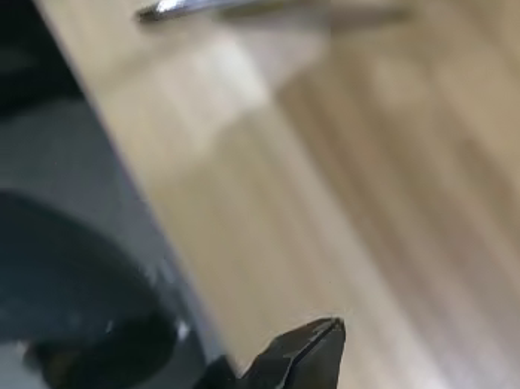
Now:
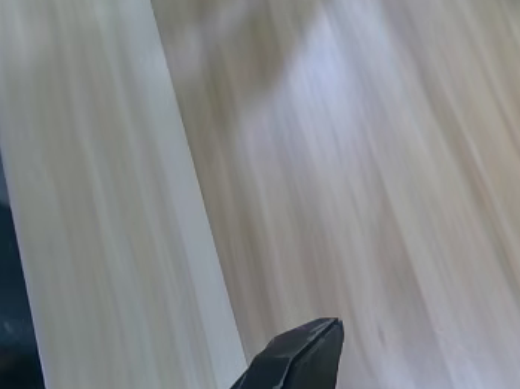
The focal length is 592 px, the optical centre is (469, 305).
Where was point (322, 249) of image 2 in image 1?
[393, 129]
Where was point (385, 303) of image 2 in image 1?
[458, 164]
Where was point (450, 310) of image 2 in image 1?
[515, 160]
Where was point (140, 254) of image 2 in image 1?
[240, 160]
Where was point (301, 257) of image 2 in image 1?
[377, 139]
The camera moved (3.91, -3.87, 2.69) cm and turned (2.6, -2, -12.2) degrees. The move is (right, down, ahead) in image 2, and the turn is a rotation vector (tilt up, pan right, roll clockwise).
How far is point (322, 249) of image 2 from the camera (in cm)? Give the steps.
In image 1: (393, 129)
Lens distortion: small
With the camera's turn undone = (393, 129) rotated by (-2.6, 2, 12.2) degrees = (450, 148)
Disparity in x = 450 - 322 = 128 px
Pixels from centre = 450 - 469 = -19 px
Depth = (focal length · move right - pixels from centre · move ahead) / disparity = (592 · 3.91 - (-19) · 2.69) / 128 = (2314.72 - (-51.11)) / 128 = 2365.83 / 128 = 18.5 cm
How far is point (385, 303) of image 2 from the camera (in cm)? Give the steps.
In image 1: (458, 164)
Lens distortion: small
With the camera's turn undone = (458, 164) rotated by (-2.6, 2, 12.2) degrees = (505, 195)
Disparity in x = 505 - 385 = 120 px
Pixels from centre = 505 - 469 = 36 px
Depth = (focal length · move right - pixels from centre · move ahead) / disparity = (592 · 3.91 - 36 · 2.69) / 120 = (2314.72 - 96.84) / 120 = 2217.88 / 120 = 18.5 cm
